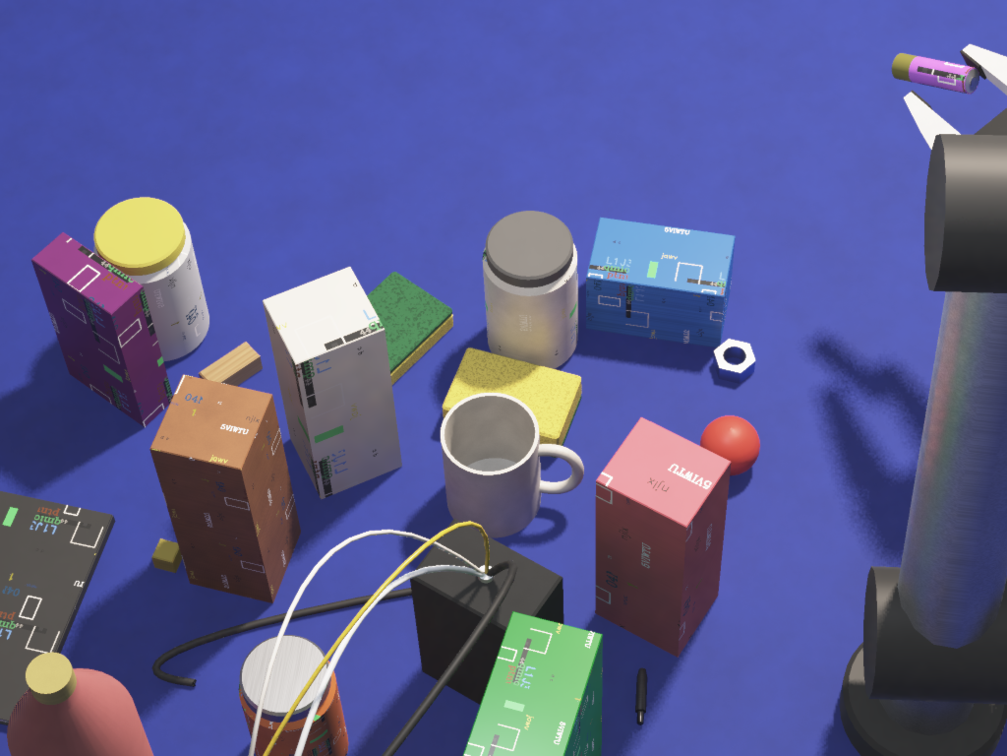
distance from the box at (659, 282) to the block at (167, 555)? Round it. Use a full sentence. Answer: Taking depth into account, the box at (659, 282) and the block at (167, 555) are 0.5 m apart.
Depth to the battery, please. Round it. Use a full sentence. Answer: The z-distance from the camera to the battery is 1.7 m.
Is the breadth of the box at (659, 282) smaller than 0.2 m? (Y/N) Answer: Y
